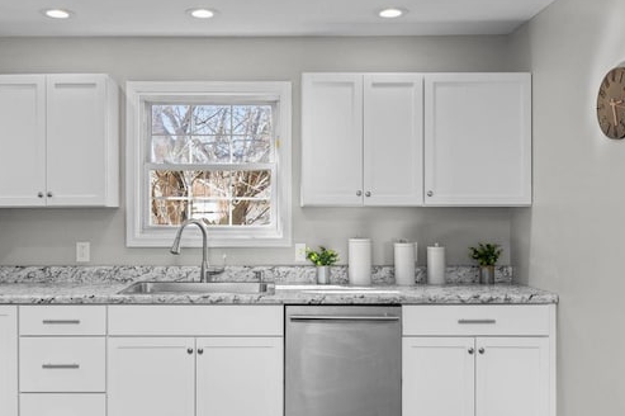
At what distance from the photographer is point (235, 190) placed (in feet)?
11.9

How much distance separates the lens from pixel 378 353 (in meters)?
2.89

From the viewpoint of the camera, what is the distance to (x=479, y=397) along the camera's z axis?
2947 mm

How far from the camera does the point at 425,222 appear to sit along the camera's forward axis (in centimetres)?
360

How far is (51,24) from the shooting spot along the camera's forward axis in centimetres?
322

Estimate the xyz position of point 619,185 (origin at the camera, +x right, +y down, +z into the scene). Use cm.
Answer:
(126, -9, 247)

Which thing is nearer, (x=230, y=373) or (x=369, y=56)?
(x=230, y=373)

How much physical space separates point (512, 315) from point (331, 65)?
5.81 feet

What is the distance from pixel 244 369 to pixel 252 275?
737 millimetres

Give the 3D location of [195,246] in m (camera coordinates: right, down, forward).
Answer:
(-0.72, 0.24, 3.51)

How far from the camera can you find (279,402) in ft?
9.48

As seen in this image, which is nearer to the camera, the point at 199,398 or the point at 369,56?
the point at 199,398

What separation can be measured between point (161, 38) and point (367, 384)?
2.34 meters

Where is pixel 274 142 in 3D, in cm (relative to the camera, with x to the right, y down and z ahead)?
(-24, -41, 360)

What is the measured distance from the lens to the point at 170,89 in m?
3.44

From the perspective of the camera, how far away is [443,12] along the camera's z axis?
3.19 meters

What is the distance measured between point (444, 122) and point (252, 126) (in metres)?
1.16

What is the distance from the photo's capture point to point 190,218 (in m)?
3.58

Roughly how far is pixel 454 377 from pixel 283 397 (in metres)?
0.87

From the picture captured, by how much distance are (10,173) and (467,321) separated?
2593 millimetres
